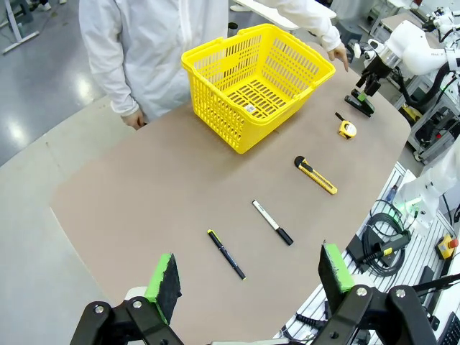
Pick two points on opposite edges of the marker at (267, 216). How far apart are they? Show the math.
Real size ≈ 13.7 cm
Endpoints: (253, 200), (291, 243)
Size in pixels = sqrt((291 - 253)^2 + (243 - 200)^2) = 57 px
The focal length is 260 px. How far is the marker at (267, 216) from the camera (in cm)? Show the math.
Depth = focal length * real size / size in pixels = 260 * 13.7 / 57 = 62.5 cm
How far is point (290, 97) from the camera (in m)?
0.777
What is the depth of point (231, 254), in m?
0.556
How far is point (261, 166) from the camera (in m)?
0.671
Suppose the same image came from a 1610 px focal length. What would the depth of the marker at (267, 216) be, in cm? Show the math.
Depth = focal length * real size / size in pixels = 1610 * 13.7 / 57 = 387.0 cm
